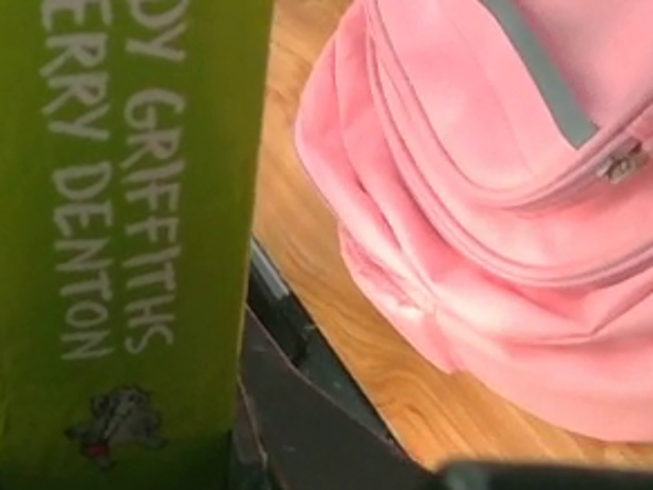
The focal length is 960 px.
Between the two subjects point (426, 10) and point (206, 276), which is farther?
point (426, 10)

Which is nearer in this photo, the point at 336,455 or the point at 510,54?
the point at 336,455

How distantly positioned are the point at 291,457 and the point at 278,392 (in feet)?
0.05

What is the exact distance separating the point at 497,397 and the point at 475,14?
0.17 meters

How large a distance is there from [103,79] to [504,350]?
35.3cm

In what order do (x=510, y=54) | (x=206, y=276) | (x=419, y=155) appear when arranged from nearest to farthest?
1. (x=206, y=276)
2. (x=510, y=54)
3. (x=419, y=155)

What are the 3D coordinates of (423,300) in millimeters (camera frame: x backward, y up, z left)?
(-423, -23, -38)

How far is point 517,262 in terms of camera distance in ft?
1.27

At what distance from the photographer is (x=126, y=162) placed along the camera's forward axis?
67 millimetres

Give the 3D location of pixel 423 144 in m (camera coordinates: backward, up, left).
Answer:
(-0.430, 0.044, -0.039)

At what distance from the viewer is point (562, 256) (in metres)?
0.37

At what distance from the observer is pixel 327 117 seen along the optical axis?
0.51 metres

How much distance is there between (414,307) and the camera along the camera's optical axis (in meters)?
0.43

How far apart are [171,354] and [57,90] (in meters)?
0.03

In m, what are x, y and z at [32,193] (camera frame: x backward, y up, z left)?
(-0.066, 0.004, 0.021)

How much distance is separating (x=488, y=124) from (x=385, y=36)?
107 millimetres

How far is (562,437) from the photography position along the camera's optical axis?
432 mm

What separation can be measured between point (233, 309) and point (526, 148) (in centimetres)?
30.0

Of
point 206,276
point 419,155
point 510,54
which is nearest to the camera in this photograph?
point 206,276

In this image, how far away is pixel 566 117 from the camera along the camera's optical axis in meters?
0.36

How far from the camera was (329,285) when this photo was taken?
1.926ft

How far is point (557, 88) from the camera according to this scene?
36.5 centimetres
